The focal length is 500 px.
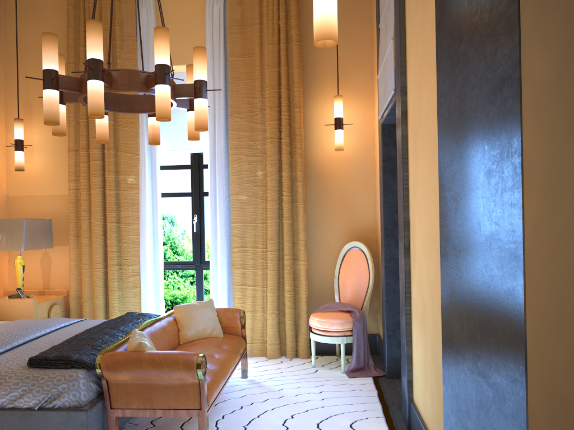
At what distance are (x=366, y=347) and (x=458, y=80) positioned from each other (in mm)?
3621

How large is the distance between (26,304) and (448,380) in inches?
170

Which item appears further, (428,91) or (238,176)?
(238,176)

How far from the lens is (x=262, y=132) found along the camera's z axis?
495 cm

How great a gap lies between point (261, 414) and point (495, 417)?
108 inches

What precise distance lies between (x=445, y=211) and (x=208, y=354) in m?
2.68

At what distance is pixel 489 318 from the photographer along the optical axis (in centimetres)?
97

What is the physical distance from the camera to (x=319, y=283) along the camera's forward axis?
5.06m

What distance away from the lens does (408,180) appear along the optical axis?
10.3 feet

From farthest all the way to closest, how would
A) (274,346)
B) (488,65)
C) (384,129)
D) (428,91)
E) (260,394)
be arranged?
(274,346), (384,129), (260,394), (428,91), (488,65)

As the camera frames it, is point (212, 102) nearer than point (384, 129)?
No

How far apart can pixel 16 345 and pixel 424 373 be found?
263 centimetres

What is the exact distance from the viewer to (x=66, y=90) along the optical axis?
299 cm

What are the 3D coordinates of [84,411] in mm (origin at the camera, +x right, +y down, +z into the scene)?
(-1095, 1011, 2693)

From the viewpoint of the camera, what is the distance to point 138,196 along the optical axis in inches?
199

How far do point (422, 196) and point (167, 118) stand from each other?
1509 mm

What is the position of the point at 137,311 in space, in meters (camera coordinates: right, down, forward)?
(-1.52, 0.88, 5.06)

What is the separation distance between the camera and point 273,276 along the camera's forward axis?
192 inches

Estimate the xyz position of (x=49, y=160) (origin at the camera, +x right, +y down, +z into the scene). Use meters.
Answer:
(-2.52, -0.68, 5.27)

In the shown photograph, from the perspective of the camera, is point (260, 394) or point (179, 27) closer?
point (260, 394)

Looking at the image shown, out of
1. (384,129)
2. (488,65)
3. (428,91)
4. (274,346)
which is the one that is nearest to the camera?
(488,65)

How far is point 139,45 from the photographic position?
16.6 ft

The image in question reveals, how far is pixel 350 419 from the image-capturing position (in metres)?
3.33
